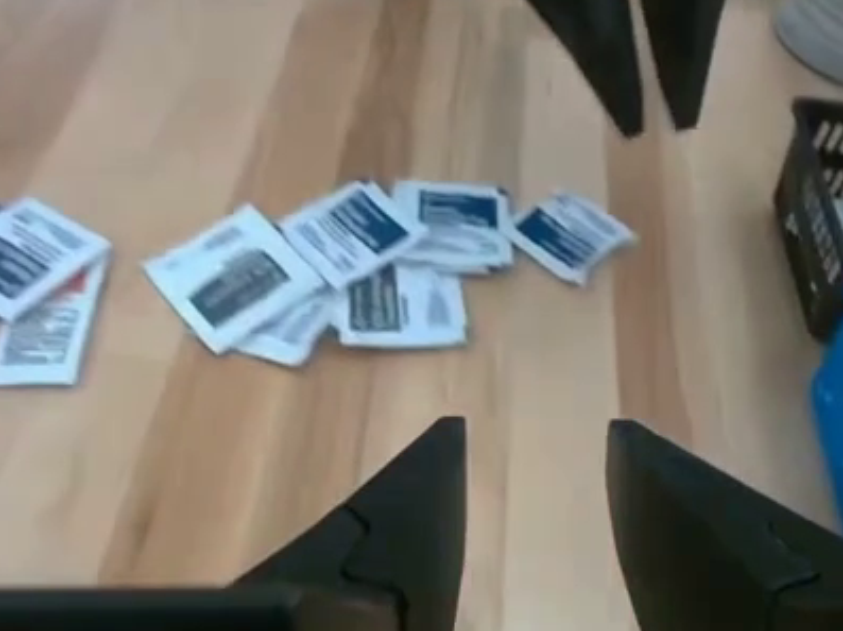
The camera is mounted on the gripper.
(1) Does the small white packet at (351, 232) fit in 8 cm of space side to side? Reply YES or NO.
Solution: YES
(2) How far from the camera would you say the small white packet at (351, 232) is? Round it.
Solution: 31 cm
